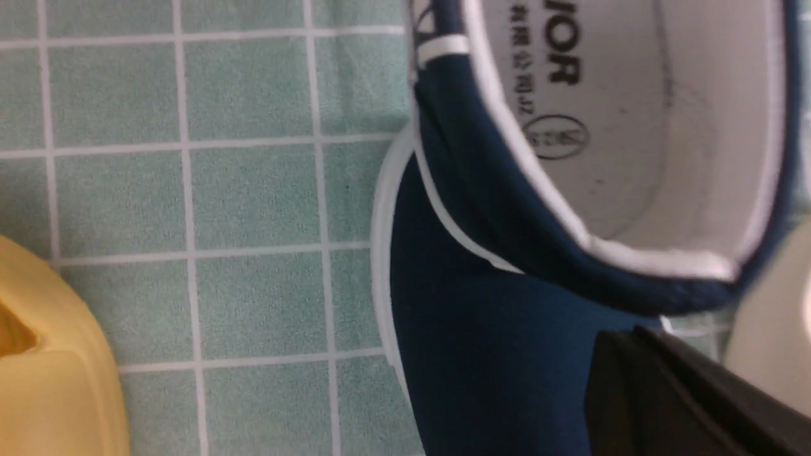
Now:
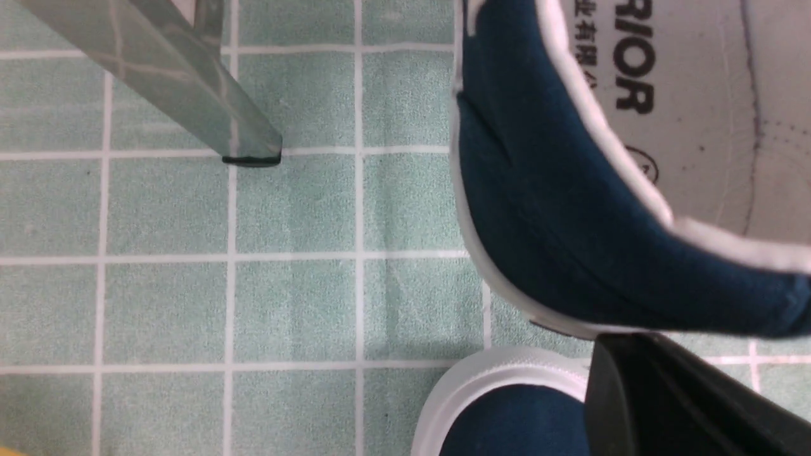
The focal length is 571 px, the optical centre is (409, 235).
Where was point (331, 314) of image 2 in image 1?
[285, 91]
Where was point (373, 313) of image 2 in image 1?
[327, 90]
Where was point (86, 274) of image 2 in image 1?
[28, 58]
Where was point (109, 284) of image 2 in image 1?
[54, 68]
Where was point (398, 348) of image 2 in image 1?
[355, 122]
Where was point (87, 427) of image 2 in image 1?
[44, 210]
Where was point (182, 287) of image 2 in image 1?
[130, 68]
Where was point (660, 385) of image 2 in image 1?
on the gripper
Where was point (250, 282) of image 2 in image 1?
[200, 62]
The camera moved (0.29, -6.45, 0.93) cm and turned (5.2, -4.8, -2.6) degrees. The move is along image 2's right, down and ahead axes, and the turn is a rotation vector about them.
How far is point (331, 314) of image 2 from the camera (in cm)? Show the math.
Match in image 1: (285, 91)
Lens distortion: small
Corrected for the turn = (285, 91) rotated by (-5.2, 4.8, 2.6) degrees = (341, 142)
Disparity in y = 142 - 314 = -172 px
Pixels from centre = 142 - 235 = -93 px
Depth = (focal length × move down - pixels from centre × move ahead) / disparity = (571 × (-6.45) - (-93) × 0.93) / (-172) = (-3682.95 - (-86.49)) / (-172) = -3596.46 / (-172) = 20.9 cm
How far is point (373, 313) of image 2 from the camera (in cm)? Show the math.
Match in image 1: (327, 90)
Lens distortion: small
Corrected for the turn = (327, 90) rotated by (-5.2, 4.8, 2.6) degrees = (382, 143)
Disparity in y = 143 - 313 = -170 px
Pixels from centre = 143 - 235 = -92 px
Depth = (focal length × move down - pixels from centre × move ahead) / disparity = (571 × (-6.45) - (-92) × 0.93) / (-170) = (-3682.95 - (-85.56)) / (-170) = -3597.39 / (-170) = 21.2 cm
